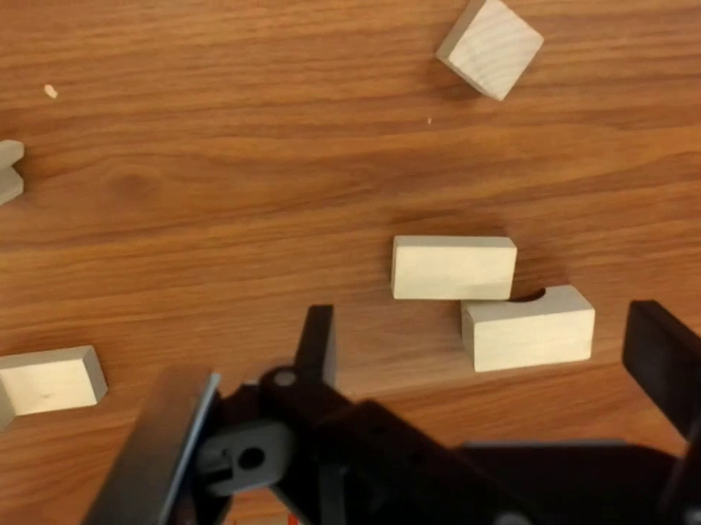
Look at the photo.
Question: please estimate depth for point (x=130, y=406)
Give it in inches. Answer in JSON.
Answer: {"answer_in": 12.4}

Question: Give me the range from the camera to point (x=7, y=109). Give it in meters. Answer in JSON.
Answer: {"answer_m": 0.257}

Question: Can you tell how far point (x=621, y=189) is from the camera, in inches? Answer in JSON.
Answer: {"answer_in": 10.6}

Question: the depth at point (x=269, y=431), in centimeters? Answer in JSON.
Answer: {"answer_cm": 11.2}

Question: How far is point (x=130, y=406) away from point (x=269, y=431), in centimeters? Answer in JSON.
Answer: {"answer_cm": 23.5}

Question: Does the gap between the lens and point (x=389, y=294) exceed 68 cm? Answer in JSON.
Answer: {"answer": false}

